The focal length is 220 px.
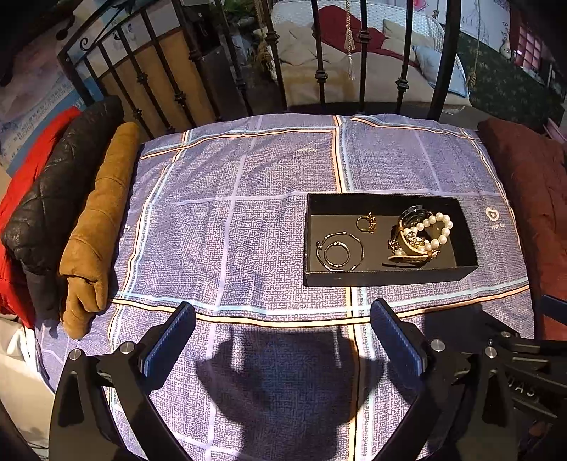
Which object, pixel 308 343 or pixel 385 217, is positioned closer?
pixel 308 343

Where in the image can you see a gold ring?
(365,223)

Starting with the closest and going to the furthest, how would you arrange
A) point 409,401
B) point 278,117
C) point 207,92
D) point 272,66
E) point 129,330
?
point 409,401
point 129,330
point 278,117
point 207,92
point 272,66

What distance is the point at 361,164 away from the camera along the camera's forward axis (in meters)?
0.299

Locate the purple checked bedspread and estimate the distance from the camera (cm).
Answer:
[247, 212], 28.0 cm

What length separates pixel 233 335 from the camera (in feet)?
0.662

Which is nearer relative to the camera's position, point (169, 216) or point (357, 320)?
point (357, 320)

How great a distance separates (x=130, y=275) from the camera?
0.258 meters

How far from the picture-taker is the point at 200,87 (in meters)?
0.520

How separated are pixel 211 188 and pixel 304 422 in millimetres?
321

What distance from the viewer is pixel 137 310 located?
8.84 inches

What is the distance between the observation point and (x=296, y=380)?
0.175 m

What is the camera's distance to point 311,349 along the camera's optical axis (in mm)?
190

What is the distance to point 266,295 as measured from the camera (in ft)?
0.737

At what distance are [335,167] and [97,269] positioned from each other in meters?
0.366

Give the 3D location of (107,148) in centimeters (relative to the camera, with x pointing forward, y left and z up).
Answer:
(31.5, 36.7, 19.0)

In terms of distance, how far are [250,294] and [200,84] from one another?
64.3cm

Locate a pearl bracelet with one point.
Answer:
(437, 232)

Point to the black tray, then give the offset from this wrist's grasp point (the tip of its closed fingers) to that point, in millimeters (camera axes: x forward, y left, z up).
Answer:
[386,276], offset (59, -98, -1)

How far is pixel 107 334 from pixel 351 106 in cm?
114.7

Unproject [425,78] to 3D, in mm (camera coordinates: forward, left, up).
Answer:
(730, -755, 852)
